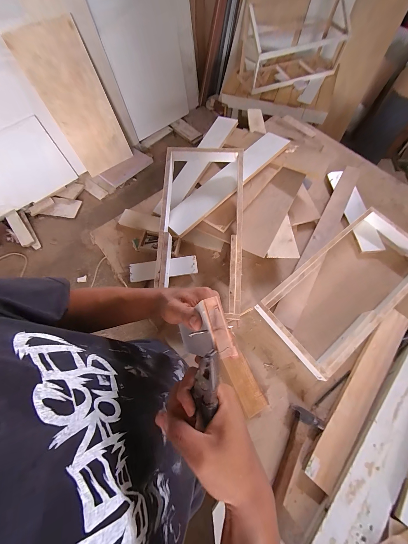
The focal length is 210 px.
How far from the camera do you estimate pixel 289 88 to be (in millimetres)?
1356

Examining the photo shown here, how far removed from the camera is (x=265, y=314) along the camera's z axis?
0.659m

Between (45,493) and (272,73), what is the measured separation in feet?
6.842

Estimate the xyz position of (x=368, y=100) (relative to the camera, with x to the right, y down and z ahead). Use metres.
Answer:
(1.275, -1.332, 1.638)

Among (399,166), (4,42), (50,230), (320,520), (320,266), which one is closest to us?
(320,520)

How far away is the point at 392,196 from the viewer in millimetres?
876

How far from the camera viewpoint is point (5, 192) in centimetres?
149.4

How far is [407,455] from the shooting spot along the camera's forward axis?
20.82 inches

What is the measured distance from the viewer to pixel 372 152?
193.1 centimetres

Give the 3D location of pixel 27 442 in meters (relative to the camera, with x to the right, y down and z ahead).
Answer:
(-0.144, 0.139, 0.172)

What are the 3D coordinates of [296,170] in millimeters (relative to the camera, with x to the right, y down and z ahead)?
(363, -398, 825)

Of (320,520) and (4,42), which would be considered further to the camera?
(4,42)

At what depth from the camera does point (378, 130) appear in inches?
69.98

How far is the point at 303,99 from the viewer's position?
137.6 cm

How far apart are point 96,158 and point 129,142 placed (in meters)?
0.422

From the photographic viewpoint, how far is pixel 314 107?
1.379m

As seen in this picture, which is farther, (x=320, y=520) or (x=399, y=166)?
(x=399, y=166)

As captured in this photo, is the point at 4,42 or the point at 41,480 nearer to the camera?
the point at 41,480

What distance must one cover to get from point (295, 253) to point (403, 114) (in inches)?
74.89

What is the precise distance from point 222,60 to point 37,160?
1.825m

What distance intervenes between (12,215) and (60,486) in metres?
2.011

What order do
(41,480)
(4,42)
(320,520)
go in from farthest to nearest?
1. (4,42)
2. (320,520)
3. (41,480)

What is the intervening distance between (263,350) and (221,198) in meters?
0.553
